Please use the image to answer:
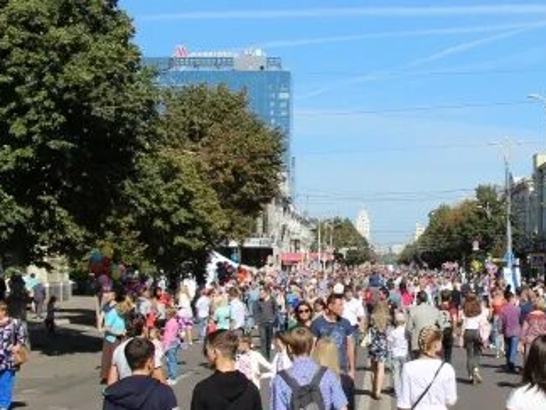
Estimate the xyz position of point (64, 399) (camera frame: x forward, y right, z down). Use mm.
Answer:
(20918, -3495, 3306)

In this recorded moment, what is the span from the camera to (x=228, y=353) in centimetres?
741

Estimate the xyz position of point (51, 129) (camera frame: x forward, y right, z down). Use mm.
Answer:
(28121, -4927, -1686)

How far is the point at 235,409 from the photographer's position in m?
7.10

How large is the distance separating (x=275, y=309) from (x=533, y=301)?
585cm

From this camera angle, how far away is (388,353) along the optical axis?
20.0m

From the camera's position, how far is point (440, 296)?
1349 inches

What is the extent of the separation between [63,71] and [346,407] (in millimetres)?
21051

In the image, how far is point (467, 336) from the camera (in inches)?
817

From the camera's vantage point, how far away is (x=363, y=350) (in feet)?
83.4

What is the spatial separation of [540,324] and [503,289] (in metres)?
12.2

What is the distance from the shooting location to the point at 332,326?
1585cm

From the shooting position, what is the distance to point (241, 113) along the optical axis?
203ft

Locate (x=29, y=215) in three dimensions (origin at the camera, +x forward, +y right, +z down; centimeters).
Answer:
(2889, -558, 26)

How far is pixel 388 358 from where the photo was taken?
21606mm
